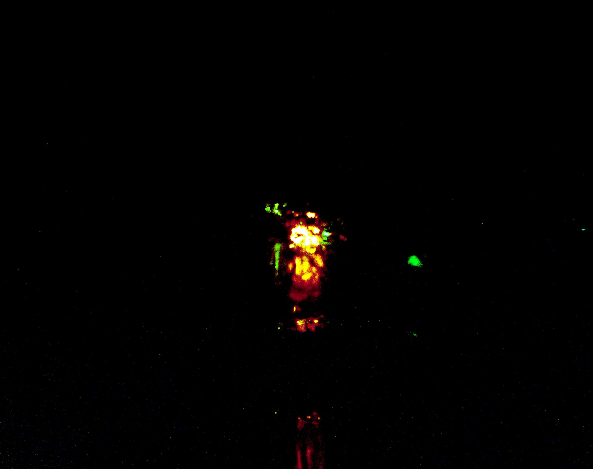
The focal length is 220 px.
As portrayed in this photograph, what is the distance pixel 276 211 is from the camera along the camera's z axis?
49.5 meters

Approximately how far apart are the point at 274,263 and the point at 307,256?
708cm

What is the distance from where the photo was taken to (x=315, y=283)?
272 inches

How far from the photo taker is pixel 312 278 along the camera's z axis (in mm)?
7620

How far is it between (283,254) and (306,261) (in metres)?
2.26

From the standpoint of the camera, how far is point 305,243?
17637mm

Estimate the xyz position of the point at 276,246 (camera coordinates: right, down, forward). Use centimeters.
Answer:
(-535, 295, 4937)

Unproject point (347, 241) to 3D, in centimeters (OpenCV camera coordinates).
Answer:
(597, 99, 2840)

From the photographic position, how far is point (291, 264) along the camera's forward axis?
10926 millimetres

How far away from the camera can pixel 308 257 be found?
17.7m

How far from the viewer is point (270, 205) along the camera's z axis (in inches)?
1766

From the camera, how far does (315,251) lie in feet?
58.2

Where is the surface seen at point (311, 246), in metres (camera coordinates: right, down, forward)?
(0.90, 1.05, 17.63)

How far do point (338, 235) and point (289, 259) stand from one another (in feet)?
113

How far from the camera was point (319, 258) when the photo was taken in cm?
1354

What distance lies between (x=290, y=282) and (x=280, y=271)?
1918mm
